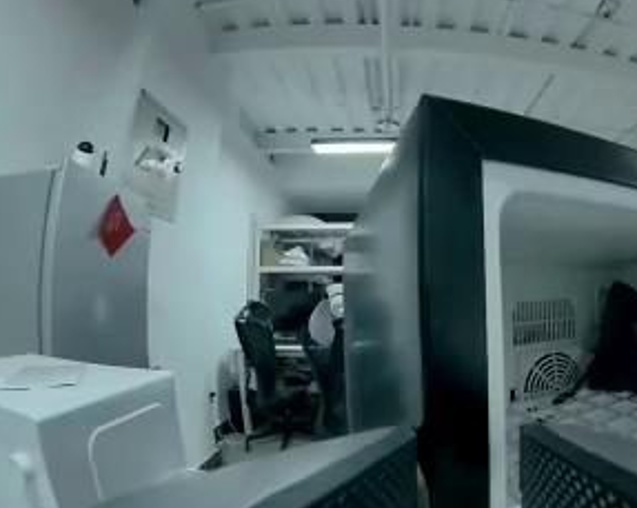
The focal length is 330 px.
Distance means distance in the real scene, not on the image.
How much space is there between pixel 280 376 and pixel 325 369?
1.139 m

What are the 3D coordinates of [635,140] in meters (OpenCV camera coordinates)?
(3.257, -1.323, 2.385)

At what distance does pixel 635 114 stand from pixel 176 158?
3839 mm

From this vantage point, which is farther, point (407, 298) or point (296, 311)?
point (296, 311)

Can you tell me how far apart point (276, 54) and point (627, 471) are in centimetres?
271.0

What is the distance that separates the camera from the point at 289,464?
80 millimetres

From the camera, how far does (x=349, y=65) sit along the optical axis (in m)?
2.572

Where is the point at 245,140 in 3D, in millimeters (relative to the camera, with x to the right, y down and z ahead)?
(-770, -1111, 3491)

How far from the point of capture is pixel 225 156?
3.075 m

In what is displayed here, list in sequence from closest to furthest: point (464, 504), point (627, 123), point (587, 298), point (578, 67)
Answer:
point (464, 504), point (587, 298), point (578, 67), point (627, 123)

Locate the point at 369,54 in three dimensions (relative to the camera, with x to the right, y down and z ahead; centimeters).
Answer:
(25.9, -137.5, 214.7)

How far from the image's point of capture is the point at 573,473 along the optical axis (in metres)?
0.053

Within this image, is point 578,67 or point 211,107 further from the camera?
point 211,107

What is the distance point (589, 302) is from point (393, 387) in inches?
13.34

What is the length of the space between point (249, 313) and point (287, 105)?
2004 millimetres

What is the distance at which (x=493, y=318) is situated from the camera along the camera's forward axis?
0.094 m

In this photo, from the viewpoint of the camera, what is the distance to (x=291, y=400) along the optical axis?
2.688m

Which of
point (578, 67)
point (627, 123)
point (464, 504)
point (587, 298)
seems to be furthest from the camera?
point (627, 123)

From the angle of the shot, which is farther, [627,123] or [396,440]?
[627,123]

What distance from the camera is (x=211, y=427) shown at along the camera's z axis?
2.636 m

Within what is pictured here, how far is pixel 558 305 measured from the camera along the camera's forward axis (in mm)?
301

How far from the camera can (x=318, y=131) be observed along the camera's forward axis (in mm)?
3835

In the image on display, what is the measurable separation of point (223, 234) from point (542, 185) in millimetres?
3117
